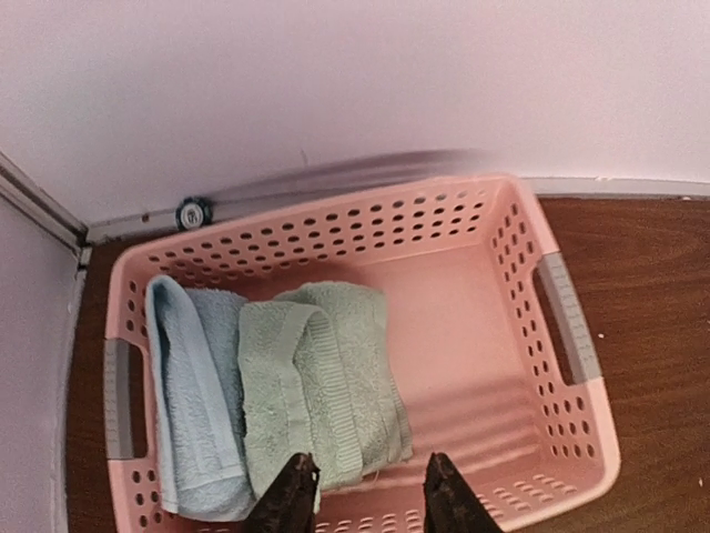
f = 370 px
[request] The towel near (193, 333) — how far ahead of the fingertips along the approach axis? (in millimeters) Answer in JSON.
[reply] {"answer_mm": 122}
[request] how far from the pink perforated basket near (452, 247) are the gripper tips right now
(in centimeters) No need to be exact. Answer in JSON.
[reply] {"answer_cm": 23}
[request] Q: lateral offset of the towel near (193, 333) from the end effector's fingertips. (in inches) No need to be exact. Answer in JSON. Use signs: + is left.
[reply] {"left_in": 4}
